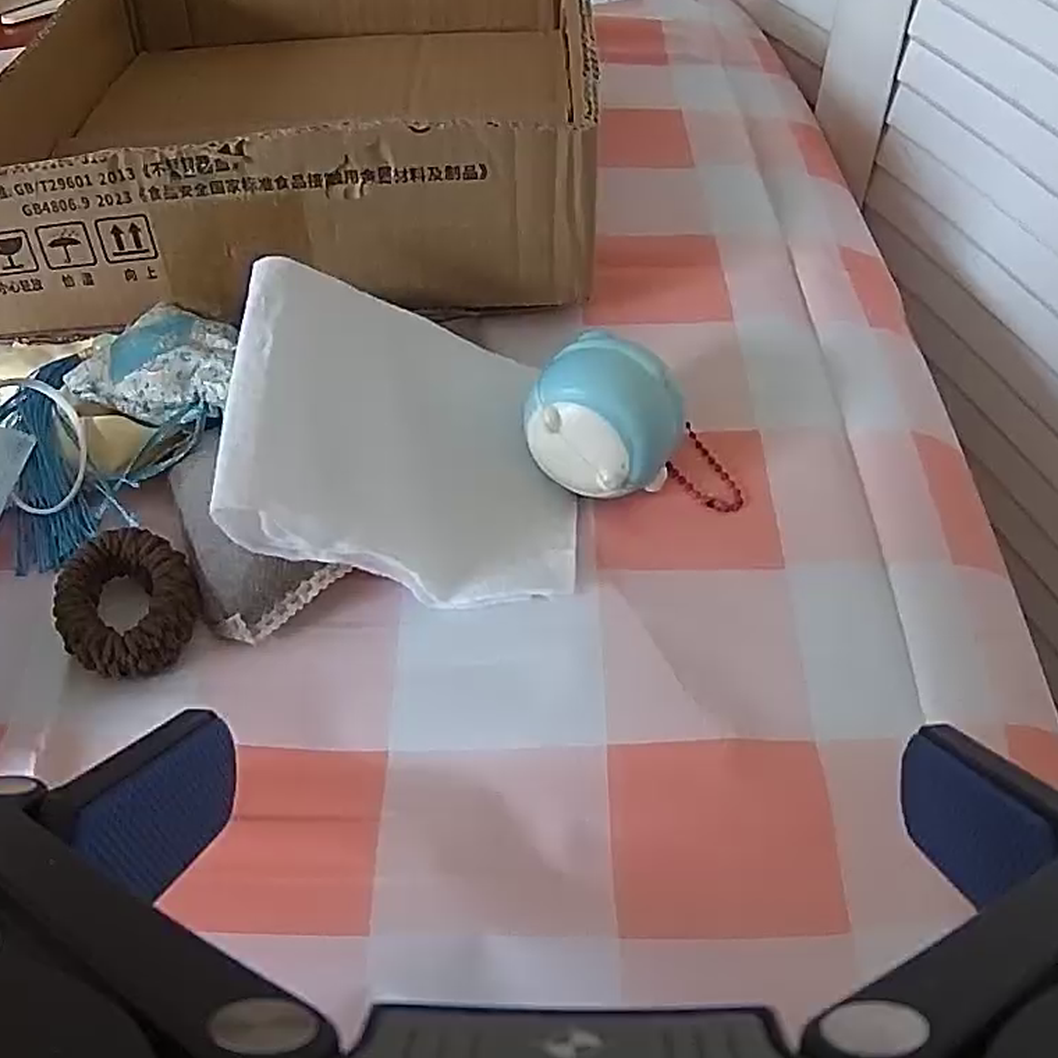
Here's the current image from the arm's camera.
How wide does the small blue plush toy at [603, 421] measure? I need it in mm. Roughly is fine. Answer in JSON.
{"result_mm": 44}
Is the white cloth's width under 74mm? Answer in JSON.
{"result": false}
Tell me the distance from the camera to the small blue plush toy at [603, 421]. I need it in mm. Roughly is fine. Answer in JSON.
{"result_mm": 288}
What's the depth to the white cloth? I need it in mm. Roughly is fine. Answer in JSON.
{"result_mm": 289}
